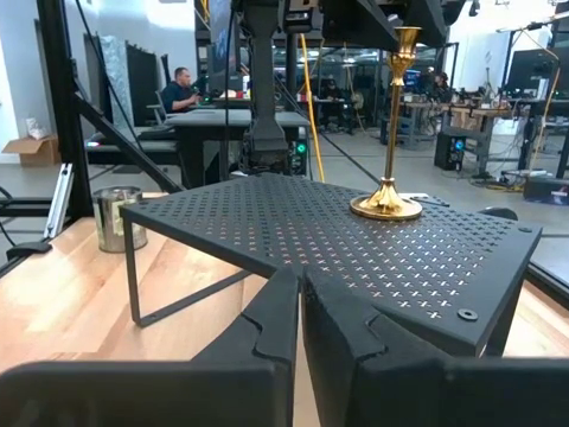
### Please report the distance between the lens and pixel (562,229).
approximately 3.11m

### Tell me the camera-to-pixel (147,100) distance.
approximately 5.13m

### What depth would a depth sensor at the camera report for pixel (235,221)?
approximately 0.34m

